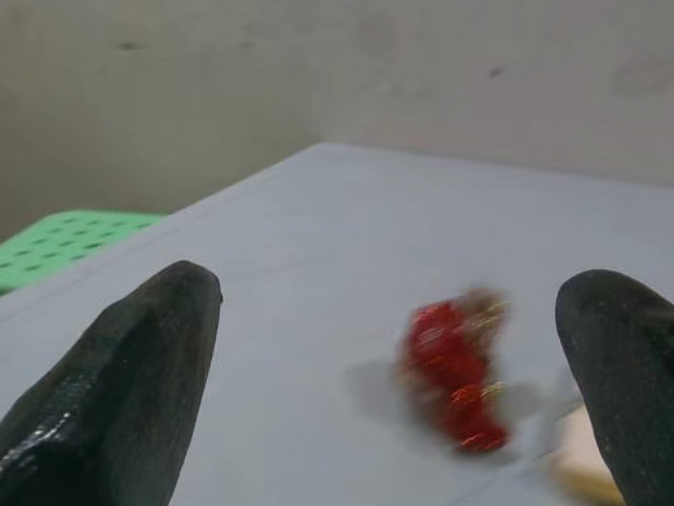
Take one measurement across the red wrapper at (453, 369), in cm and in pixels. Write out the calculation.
Physical size ≈ 6.9 cm
Endpoints: (451, 300), (456, 450)
Apparent size = √((456 - 451)² + (450 - 300)²) = 150 px
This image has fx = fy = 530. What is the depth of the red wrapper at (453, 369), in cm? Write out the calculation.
Distance = focal length × physical size / apparent size = 530 × 6.9 / 150 = 24.4 cm
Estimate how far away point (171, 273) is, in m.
0.09
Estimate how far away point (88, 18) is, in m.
0.85
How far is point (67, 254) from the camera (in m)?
0.75
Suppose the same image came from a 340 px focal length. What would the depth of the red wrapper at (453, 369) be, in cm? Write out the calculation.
Distance = focal length × physical size / apparent size = 340 × 6.9 / 150 = 15.6 cm
